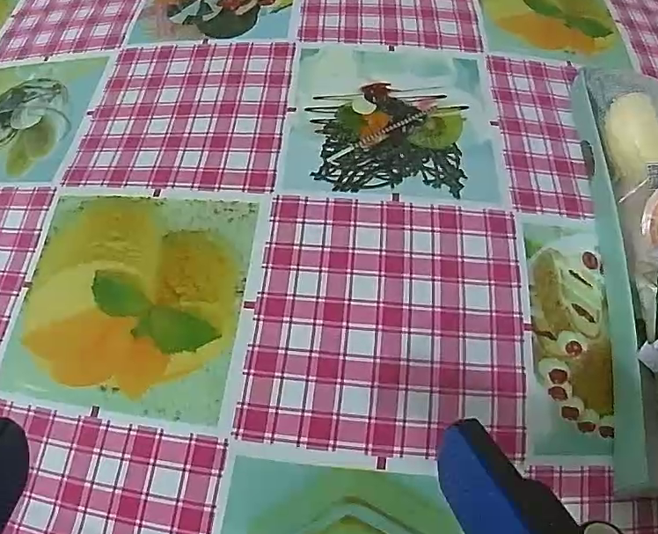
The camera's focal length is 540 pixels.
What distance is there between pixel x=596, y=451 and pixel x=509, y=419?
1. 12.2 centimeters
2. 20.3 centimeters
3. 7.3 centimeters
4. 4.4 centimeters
4

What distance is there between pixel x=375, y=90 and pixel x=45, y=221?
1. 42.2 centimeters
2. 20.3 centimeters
2

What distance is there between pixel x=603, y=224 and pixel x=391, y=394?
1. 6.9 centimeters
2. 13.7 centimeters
2

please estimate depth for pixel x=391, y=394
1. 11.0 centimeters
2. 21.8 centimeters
2

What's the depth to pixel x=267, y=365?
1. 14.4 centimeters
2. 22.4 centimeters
2

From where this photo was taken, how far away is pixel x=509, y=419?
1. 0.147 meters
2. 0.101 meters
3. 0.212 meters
3

